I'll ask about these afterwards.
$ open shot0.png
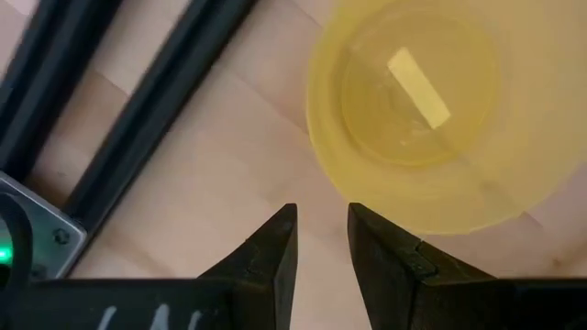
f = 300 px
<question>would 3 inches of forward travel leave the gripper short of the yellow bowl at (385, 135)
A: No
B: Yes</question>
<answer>A</answer>
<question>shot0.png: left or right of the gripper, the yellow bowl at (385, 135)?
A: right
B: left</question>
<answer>A</answer>
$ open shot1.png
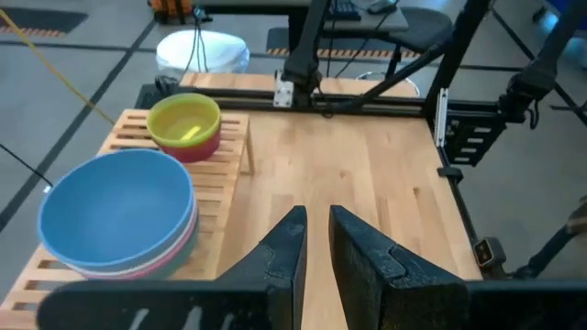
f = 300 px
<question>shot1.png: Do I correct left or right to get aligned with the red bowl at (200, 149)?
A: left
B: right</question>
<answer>A</answer>
